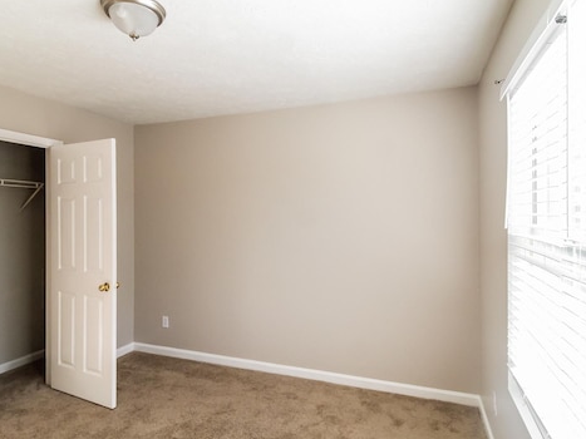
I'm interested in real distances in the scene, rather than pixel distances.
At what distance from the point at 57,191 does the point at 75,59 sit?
1.21 metres

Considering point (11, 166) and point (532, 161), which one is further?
point (11, 166)

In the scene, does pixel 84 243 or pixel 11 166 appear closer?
pixel 84 243

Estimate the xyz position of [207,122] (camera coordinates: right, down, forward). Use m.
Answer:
(-0.84, -0.95, 3.63)

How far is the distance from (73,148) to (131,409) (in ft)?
6.75

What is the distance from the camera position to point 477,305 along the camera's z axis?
2861mm

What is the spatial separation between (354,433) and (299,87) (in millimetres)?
2453

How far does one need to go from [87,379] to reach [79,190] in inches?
58.2

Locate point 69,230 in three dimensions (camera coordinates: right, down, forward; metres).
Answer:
(-1.81, 0.09, 2.92)

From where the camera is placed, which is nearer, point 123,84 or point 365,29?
point 365,29

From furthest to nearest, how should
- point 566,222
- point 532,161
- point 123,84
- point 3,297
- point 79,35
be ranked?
point 3,297
point 123,84
point 79,35
point 532,161
point 566,222

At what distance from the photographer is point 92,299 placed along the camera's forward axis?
2801mm

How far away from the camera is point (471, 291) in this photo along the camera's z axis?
2.87 metres

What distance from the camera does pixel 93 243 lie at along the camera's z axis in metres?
2.79

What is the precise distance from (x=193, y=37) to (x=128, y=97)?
127 centimetres

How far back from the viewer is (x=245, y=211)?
349 cm

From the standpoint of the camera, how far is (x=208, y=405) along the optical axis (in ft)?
9.12

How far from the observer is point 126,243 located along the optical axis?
3.84 meters

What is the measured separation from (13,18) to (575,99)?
2.35 metres

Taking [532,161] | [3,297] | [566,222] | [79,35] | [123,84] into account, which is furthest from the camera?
[3,297]

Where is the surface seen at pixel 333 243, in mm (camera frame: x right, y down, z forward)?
(338, 211, 3210)

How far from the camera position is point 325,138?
3221mm

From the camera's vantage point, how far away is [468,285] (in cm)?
287
